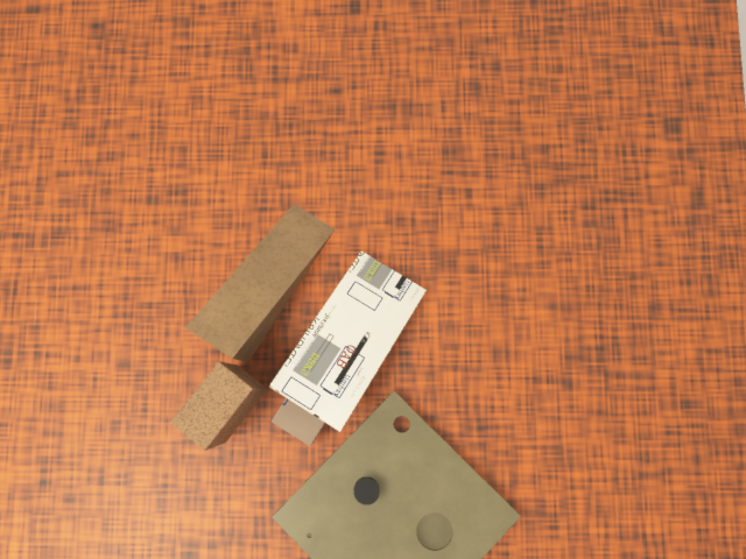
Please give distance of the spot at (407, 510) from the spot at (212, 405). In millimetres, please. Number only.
228
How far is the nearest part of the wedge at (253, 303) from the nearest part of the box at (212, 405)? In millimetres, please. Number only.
8
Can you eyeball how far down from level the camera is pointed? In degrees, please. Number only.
81
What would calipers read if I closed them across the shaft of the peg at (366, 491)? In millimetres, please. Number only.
26
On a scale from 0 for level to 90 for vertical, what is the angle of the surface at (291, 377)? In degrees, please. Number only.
19
